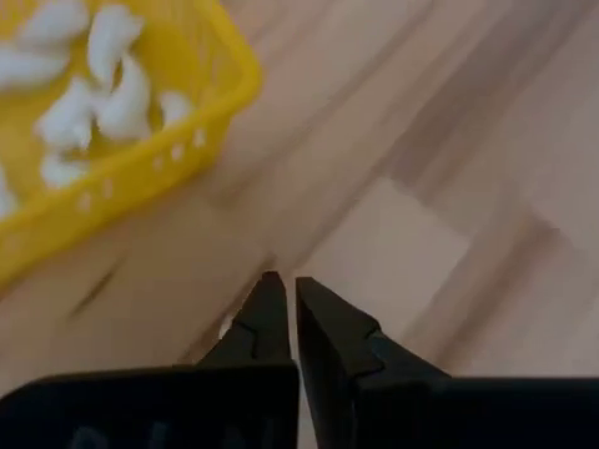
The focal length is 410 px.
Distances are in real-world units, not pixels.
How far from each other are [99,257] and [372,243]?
0.096m

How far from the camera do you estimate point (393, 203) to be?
5.91 inches

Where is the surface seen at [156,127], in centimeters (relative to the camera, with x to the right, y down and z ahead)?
(-5.1, -3.5, 14.2)

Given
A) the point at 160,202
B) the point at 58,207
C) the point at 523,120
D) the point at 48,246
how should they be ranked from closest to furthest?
the point at 58,207
the point at 48,246
the point at 160,202
the point at 523,120

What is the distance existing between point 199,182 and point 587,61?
0.535 feet

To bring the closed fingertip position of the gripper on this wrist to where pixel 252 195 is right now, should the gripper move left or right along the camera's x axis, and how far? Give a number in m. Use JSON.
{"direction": "left", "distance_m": 0.020}

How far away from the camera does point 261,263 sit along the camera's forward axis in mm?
141

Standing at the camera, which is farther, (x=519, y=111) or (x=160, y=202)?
(x=519, y=111)

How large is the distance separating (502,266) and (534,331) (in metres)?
0.025

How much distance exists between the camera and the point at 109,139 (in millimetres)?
137

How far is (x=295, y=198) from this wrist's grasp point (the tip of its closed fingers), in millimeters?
48

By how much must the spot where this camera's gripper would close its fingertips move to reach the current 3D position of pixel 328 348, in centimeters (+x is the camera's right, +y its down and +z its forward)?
(0.2, 0.3, -3.5)

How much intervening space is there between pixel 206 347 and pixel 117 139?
7.8 cm

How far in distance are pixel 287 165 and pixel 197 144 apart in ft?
0.139

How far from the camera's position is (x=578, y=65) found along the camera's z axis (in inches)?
6.68

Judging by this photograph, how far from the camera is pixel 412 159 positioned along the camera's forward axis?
0.155m

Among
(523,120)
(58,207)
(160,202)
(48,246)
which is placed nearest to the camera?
(58,207)

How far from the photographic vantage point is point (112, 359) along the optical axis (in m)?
0.129

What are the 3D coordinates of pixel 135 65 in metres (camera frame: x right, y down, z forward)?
(-0.058, -0.057, 0.140)

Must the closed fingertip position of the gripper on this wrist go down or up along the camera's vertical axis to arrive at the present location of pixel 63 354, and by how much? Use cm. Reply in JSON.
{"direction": "down", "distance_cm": 2.3}

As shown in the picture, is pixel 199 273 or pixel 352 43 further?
pixel 352 43

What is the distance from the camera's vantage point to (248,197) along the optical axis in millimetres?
145

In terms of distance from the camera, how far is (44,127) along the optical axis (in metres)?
0.131

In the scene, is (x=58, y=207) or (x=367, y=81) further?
(x=367, y=81)

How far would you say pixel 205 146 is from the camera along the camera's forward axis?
12.3 cm

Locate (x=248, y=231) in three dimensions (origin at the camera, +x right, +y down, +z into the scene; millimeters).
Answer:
(-18, 2, 143)
